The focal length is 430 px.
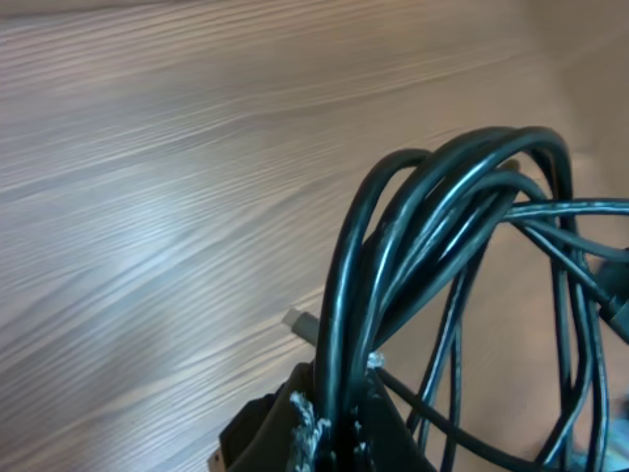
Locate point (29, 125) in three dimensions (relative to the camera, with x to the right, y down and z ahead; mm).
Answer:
(-269, -105, 420)

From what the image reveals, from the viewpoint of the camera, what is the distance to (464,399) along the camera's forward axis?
558mm

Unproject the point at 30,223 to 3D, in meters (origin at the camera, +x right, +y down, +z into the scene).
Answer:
(-0.257, -0.011, 0.403)

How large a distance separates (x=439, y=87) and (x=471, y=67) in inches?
3.76

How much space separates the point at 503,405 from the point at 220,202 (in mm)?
476

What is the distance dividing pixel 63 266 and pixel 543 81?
2.766 ft

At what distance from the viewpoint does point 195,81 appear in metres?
0.50

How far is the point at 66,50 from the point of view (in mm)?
448

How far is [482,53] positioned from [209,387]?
2.262 feet

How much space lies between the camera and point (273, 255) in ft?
1.61

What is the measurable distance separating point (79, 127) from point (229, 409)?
32.0 cm

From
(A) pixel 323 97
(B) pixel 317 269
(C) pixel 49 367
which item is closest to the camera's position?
(C) pixel 49 367

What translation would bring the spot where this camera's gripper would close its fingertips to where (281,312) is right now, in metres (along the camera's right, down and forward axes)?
(-0.042, 0.052, 0.387)

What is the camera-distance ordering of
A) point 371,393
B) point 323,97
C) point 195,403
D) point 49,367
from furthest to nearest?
point 323,97
point 195,403
point 49,367
point 371,393

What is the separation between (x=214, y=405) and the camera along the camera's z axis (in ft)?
1.42

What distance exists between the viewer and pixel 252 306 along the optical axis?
0.47m

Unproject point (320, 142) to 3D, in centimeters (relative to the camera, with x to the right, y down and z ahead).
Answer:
(0.9, -12.1, 55.1)

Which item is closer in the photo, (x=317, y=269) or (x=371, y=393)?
(x=371, y=393)

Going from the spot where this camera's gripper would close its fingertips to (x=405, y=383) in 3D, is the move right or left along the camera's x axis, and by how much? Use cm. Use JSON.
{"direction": "right", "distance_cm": 10.9}

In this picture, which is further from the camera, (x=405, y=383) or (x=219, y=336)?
(x=405, y=383)

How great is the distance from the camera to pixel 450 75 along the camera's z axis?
2.241 feet

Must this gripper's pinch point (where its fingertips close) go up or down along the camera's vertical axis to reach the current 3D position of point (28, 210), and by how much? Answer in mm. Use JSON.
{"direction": "up", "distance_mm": 57}

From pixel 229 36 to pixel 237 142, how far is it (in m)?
0.14

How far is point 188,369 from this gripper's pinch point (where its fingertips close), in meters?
0.37

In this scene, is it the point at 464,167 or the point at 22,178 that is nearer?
the point at 464,167

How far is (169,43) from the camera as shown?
1.623ft

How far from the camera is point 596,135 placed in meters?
0.79
